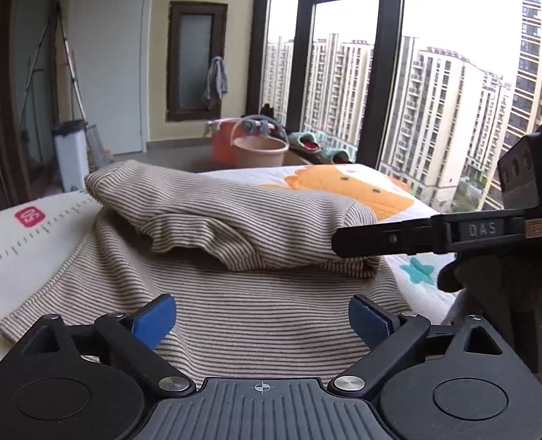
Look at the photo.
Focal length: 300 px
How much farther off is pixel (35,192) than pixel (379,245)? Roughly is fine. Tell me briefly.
109 cm farther.

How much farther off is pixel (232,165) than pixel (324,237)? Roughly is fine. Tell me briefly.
145 cm farther.

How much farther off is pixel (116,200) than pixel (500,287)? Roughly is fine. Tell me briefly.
11 cm farther.

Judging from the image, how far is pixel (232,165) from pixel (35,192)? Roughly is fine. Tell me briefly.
roughly 117 cm

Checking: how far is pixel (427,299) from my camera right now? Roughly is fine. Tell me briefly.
Estimated at 26 cm.

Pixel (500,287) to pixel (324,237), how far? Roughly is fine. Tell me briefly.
15 cm

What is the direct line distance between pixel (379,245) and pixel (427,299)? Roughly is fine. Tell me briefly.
Roughly 14 cm in a straight line.

